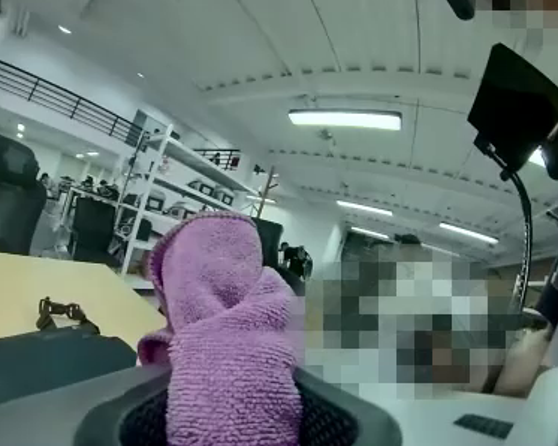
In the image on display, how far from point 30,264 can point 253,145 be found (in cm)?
375.9

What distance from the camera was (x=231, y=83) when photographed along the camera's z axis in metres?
2.645

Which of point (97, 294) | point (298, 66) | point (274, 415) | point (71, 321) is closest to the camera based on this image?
point (274, 415)

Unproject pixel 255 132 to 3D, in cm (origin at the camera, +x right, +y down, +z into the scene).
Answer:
(-36.6, -153.2, 371.8)

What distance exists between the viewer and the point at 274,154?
4.240m

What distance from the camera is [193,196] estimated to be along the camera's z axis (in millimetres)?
2867

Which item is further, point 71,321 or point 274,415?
point 71,321

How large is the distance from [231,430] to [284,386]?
0.026 metres

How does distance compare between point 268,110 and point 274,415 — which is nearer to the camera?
point 274,415

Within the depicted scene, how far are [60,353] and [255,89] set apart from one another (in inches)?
115.48

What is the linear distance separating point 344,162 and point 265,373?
4012 mm

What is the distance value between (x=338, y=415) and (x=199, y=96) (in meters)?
3.607

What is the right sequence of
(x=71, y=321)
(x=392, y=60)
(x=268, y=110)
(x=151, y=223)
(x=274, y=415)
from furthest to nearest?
1. (x=268, y=110)
2. (x=151, y=223)
3. (x=392, y=60)
4. (x=71, y=321)
5. (x=274, y=415)

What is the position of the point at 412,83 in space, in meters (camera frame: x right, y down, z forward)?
(1.214, -1.241, 1.802)

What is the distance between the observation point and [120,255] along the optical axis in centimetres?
217.3

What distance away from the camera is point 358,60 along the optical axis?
1.887 meters

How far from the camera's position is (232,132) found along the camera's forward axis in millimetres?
3533

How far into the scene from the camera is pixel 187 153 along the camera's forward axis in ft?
7.983

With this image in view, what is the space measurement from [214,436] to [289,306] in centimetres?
6.0

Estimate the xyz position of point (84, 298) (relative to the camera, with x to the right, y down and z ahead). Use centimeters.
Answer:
(-56.9, 21.7, 49.0)

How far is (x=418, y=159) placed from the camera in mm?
3091

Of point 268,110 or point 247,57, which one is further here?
point 268,110

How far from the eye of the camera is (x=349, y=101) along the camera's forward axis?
2.405 m
